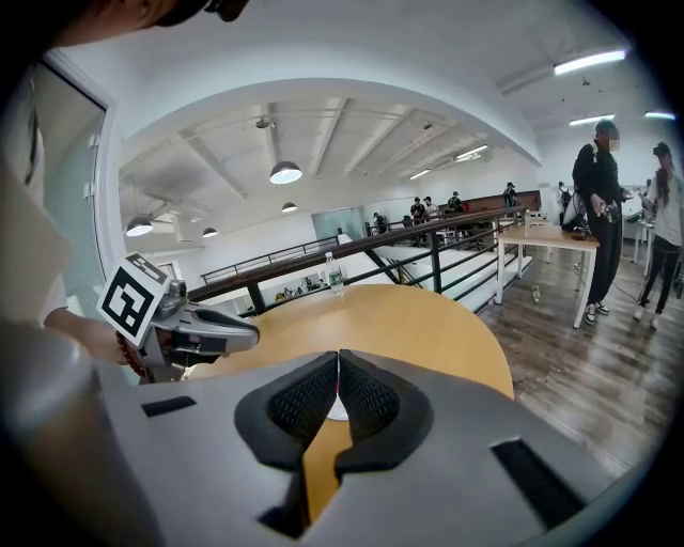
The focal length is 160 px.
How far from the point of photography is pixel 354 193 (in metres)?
5.834

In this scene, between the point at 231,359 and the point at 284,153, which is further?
the point at 284,153

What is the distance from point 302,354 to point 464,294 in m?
1.607

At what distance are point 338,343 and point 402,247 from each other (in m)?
4.569

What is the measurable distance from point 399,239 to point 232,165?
433.6 cm

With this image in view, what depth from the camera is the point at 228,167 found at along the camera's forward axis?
3.046 meters

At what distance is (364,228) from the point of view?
6485 millimetres

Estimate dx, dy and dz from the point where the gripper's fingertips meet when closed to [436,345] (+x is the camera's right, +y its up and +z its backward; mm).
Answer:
(247, -142, -255)

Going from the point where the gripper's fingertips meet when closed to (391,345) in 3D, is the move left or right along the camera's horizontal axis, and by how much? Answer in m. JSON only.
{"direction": "right", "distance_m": 0.140}

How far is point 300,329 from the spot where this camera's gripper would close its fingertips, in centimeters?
54.4

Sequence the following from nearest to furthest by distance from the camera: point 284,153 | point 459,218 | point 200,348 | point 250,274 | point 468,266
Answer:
point 200,348 → point 250,274 → point 459,218 → point 468,266 → point 284,153

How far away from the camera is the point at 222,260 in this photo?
16.753ft

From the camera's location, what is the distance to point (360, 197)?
5927 millimetres

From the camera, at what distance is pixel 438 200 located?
17.233 feet

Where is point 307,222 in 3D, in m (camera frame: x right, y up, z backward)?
(-1.319, 1.739, -5.689)

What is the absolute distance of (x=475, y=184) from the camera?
3827 mm

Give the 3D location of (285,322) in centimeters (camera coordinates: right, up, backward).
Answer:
(-25.5, -23.0, -67.6)

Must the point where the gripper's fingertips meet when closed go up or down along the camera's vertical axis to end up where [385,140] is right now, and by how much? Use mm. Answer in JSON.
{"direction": "up", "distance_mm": 3510}

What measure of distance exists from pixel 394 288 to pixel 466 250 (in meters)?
3.124

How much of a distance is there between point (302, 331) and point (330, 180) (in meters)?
6.052

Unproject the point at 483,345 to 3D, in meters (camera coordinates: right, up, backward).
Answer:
(0.343, -0.185, -0.301)

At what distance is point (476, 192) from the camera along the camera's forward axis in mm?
3910

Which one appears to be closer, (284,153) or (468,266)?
(468,266)

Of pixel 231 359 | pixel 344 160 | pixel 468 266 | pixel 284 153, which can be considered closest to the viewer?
pixel 231 359

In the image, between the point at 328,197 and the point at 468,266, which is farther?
the point at 328,197

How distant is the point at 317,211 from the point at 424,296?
567.9 cm

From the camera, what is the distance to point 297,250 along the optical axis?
587.6cm
